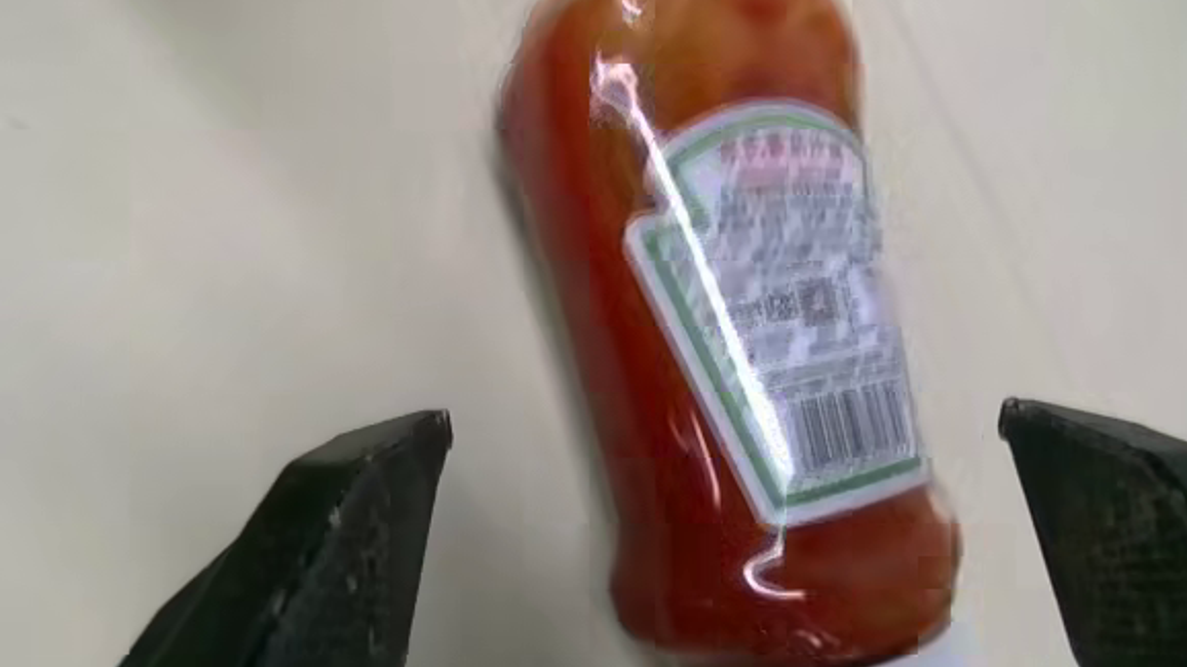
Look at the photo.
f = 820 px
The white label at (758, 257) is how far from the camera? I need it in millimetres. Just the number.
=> 125
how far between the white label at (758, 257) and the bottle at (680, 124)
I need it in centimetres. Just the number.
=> 2.4
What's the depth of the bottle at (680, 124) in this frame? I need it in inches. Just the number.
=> 5.0
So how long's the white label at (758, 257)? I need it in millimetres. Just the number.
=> 65
